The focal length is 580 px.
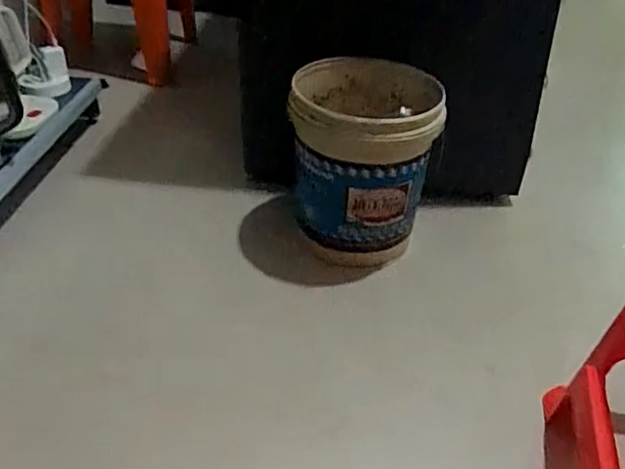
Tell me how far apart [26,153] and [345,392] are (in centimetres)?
74.9

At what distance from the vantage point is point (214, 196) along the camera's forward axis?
4.260 feet

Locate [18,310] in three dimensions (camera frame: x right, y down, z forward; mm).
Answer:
(-542, 141, 1105)

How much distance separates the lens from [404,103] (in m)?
1.107

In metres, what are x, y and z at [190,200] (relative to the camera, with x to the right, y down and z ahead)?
(-0.268, -0.074, 1.302)

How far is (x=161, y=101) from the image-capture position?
132.5 cm

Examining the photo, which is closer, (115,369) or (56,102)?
(115,369)

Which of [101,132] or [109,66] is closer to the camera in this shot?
[101,132]

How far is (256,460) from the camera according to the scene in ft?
3.354

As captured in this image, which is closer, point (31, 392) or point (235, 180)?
point (31, 392)

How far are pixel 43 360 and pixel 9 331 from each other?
3.27 inches

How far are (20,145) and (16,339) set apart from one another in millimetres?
367

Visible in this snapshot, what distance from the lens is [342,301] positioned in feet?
3.612

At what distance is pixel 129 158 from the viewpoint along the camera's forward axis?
131.2 centimetres

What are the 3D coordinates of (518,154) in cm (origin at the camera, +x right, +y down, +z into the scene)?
(46.0, -17.8, 128.5)

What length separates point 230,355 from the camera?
3.560ft

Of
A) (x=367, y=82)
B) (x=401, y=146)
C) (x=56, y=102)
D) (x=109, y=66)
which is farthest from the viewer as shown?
(x=109, y=66)

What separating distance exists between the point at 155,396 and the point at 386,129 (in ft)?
2.054

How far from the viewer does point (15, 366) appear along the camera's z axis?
1061 millimetres

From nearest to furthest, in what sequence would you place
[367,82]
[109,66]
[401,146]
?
[401,146]
[367,82]
[109,66]

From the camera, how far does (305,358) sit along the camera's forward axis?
1077 mm

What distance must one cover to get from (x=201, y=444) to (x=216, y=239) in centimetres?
39.1

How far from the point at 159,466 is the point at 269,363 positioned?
0.253m
